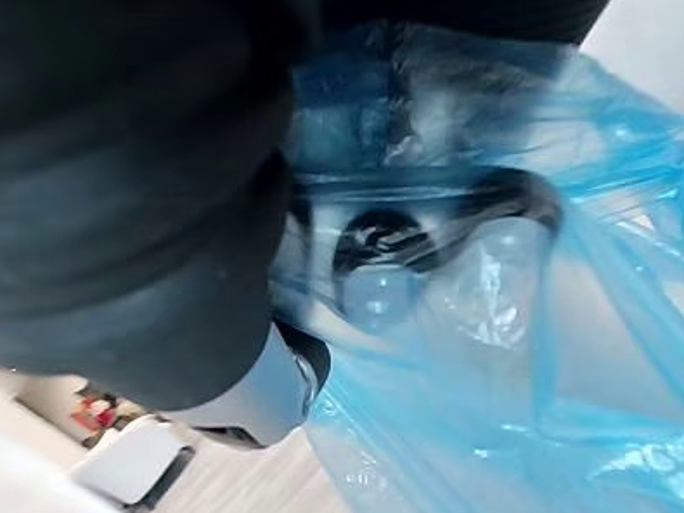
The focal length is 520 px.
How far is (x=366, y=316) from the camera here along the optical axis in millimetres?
118

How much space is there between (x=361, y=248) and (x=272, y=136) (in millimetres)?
47

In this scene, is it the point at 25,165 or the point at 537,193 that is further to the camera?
the point at 537,193

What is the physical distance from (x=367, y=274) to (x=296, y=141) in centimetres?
3.2

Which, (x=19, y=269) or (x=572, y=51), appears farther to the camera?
(x=572, y=51)

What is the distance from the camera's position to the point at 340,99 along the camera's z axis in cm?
8.7

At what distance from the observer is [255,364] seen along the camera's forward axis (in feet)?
0.290

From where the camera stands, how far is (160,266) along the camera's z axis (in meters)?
0.058

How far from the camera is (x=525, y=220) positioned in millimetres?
121

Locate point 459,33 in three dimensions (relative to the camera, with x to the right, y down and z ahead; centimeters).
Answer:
(1.6, -3.0, 7.4)

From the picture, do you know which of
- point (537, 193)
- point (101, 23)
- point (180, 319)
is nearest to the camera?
point (101, 23)

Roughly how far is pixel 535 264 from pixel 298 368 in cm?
6.5

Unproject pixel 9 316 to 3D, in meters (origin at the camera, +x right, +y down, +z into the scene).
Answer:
(-0.036, 0.007, 0.057)

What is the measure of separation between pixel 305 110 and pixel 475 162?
3.7 cm

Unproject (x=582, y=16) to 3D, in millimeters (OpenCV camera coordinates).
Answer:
(34, -33, 75)

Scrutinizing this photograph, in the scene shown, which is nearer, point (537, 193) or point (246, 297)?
point (246, 297)

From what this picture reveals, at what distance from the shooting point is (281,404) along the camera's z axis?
10.3 cm

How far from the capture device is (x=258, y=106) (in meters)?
0.058

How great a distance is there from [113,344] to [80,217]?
1.9 centimetres

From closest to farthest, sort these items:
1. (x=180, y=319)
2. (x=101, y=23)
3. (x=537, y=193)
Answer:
(x=101, y=23) → (x=180, y=319) → (x=537, y=193)

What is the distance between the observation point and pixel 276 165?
0.228ft

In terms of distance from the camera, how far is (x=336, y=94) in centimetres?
8.6

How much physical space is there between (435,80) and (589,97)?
35mm
